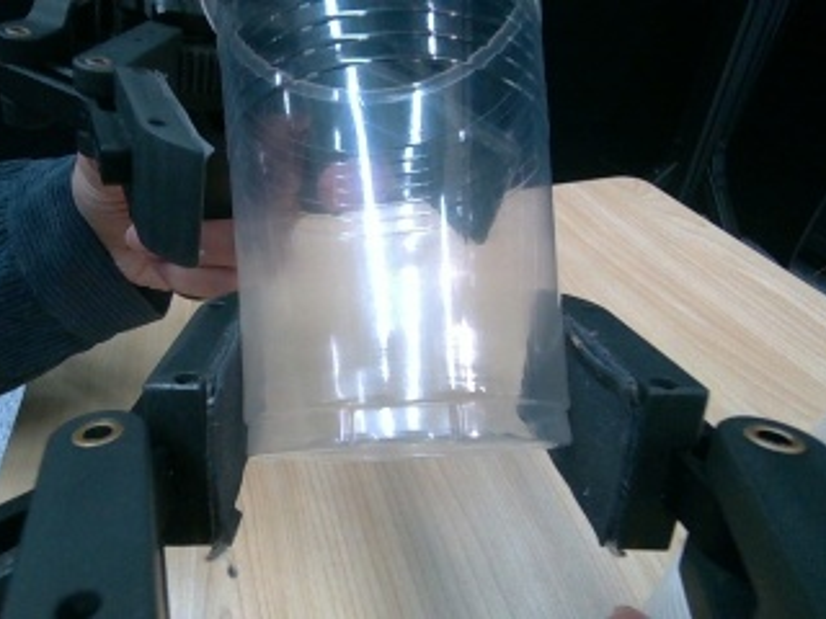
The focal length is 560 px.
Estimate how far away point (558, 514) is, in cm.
29.3
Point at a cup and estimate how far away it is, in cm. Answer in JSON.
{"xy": [383, 91], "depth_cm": 7.5}
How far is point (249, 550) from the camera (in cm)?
28.2
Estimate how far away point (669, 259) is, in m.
0.48
